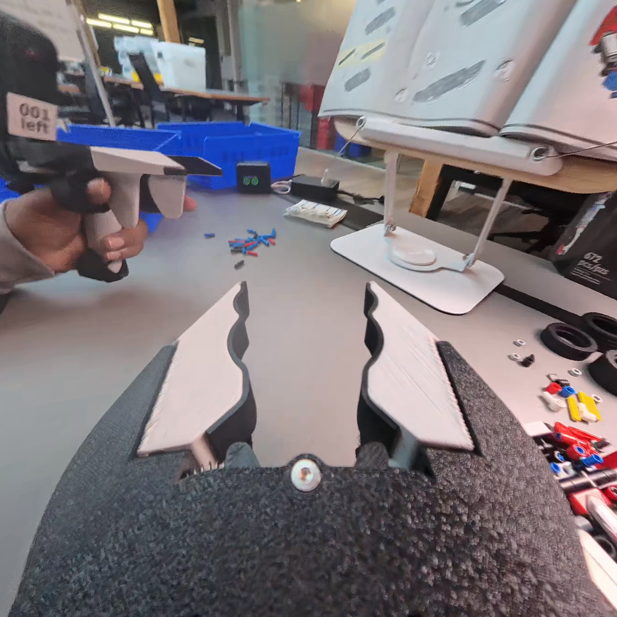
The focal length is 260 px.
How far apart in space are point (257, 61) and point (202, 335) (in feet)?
21.647

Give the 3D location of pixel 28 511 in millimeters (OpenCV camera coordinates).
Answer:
(-158, 115, 146)

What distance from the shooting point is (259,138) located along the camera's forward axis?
60.0 cm

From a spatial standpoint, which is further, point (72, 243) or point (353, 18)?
point (353, 18)

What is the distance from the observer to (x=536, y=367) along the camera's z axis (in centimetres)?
25.3

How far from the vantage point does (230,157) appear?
57.4cm

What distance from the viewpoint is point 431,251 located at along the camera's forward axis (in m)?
0.400

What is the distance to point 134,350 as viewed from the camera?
0.775ft

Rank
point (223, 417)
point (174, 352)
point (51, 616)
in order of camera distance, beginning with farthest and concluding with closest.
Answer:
point (174, 352) → point (223, 417) → point (51, 616)

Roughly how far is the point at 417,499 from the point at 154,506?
4.8 centimetres

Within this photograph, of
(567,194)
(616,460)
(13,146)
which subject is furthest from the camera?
(567,194)

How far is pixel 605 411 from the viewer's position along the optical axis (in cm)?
22.0

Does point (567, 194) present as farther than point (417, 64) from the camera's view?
Yes

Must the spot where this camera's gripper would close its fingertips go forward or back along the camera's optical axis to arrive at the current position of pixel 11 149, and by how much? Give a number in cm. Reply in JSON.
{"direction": "forward", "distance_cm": 4.6}

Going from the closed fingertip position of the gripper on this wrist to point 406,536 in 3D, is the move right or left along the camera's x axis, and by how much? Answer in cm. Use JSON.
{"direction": "right", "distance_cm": 1.7}

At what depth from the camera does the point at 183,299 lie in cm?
29.6

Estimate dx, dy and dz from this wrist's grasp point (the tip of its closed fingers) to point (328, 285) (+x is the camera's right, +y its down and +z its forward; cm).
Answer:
(2.6, -1.6, 18.5)

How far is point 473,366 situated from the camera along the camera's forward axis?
9.80 inches

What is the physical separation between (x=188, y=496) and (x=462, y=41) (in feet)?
1.268

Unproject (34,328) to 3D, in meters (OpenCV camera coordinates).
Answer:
(-0.262, 0.020, 0.248)

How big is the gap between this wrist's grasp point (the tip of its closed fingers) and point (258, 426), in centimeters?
11.5

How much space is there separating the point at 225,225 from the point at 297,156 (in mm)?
4522

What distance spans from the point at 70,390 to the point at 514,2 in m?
0.482

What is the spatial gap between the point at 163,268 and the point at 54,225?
4.56 inches

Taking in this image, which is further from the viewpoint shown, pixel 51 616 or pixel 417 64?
pixel 417 64

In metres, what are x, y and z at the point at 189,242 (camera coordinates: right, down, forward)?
(-0.183, -0.101, 0.398)

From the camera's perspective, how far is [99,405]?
196 millimetres
